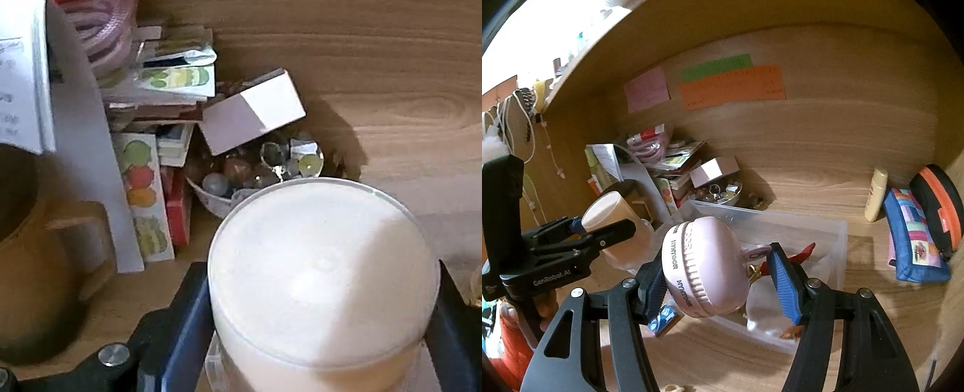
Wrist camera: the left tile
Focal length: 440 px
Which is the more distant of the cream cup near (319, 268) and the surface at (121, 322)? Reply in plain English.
The surface at (121, 322) is further.

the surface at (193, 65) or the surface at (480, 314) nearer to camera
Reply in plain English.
It's the surface at (480, 314).

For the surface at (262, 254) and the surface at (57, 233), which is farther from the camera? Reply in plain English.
Probably the surface at (57, 233).

